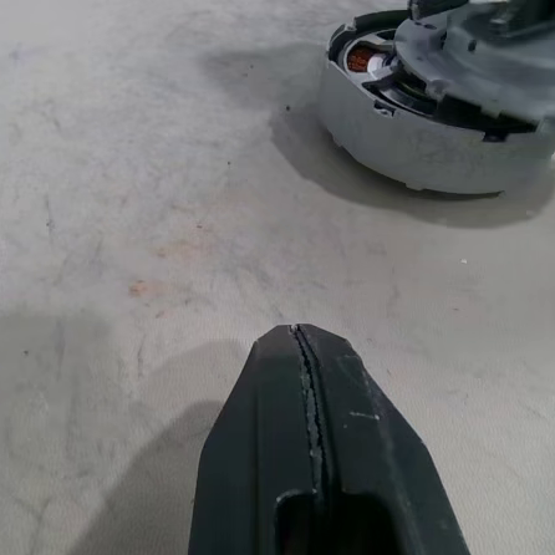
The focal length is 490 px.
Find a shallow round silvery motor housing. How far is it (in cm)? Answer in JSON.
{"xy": [437, 143], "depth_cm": 13.0}
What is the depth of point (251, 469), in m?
0.061
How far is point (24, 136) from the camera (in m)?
0.157
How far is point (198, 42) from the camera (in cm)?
20.4
